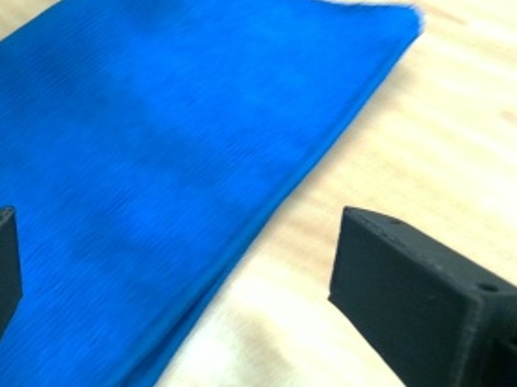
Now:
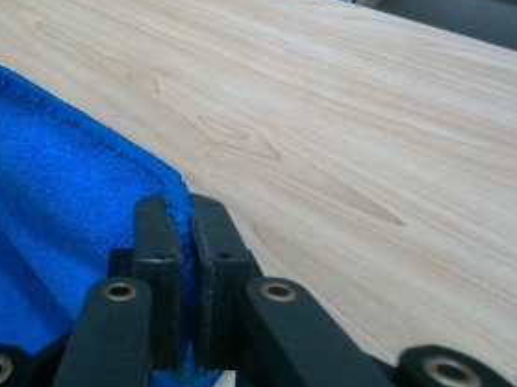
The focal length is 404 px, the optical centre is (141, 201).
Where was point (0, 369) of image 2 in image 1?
on the gripper
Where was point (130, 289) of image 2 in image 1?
on the gripper
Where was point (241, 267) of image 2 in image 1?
on the gripper
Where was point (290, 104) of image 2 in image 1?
out of view
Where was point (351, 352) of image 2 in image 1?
on the gripper
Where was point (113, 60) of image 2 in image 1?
out of view
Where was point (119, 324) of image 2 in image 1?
on the gripper
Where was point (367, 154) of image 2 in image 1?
out of view
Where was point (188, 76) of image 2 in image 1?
out of view
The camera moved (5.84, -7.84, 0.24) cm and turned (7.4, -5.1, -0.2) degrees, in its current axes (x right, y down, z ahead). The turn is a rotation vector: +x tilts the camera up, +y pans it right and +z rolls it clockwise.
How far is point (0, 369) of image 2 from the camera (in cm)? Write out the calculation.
In image 1: it moves with the camera, so can't triangulate
Depth by eye ≈ 5.5 cm
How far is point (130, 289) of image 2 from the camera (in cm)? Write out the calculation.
In image 1: it moves with the camera, so can't triangulate
Depth by eye ≈ 6.9 cm
